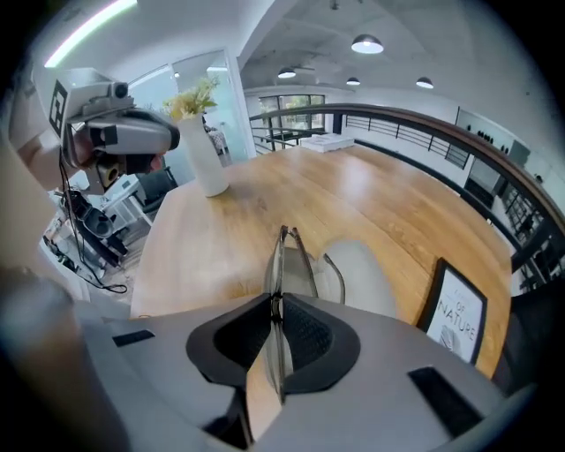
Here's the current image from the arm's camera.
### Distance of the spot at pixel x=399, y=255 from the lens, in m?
Approx. 0.186 m

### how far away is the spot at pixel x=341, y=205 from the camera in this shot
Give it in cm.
Approx. 29.3 cm

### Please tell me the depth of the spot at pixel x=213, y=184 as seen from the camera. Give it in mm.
Approx. 384 mm

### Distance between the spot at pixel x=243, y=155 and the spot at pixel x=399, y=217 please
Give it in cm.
Approx. 307.4 cm

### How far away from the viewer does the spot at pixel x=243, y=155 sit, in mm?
Approx. 2674 mm

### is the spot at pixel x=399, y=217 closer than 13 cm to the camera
No

